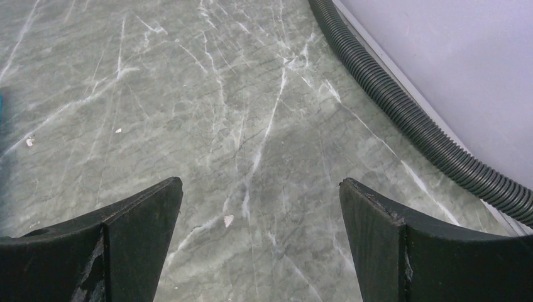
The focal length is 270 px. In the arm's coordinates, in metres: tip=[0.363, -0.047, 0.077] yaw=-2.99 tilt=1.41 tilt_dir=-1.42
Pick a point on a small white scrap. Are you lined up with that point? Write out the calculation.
Small white scrap: at (228, 218)
Where the gripper would land if lowered vertically: (265, 221)
Offset right in the image ≈ -0.029 m
Offset up in the image ≈ 0.001 m
Image right, in the arm's axes = (cos(yaw), sin(yaw)) = (cos(-2.99), sin(-2.99)) = (-0.989, -0.151)
Image up, in the arm's axes = (-sin(yaw), cos(yaw)) = (0.151, -0.989)
Move = offset right × image right + offset up × image up = -0.029 × (-0.989, -0.151) + 0.001 × (0.151, -0.989) = (0.029, 0.003) m
Goal = tip + move = (0.363, -0.047) + (0.029, 0.003) = (0.392, -0.044) m
Length of the move = √(0.029² + 0.003²) = 0.029 m
Lined up (within 0.02 m)? 0.029 ≥ 0.02, so no
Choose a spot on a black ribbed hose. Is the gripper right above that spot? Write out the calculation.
Black ribbed hose: at (478, 178)
Where the gripper would land if lowered vertically: (265, 221)
Offset right in the image ≈ 0.167 m
Offset up in the image ≈ 0.028 m
Image right, in the arm's axes = (cos(yaw), sin(yaw)) = (cos(-2.99), sin(-2.99)) = (-0.989, -0.151)
Image up, in the arm's axes = (-sin(yaw), cos(yaw)) = (0.151, -0.989)
Move = offset right × image right + offset up × image up = 0.167 × (-0.989, -0.151) + 0.028 × (0.151, -0.989) = (-0.161, -0.053) m
Goal = tip + move = (0.363, -0.047) + (-0.161, -0.053) = (0.202, -0.100) m
Length of the move = √((-0.161)² + (-0.053)²) = 0.169 m
Lined up (within 0.02 m)? 0.169 ≥ 0.02, so no
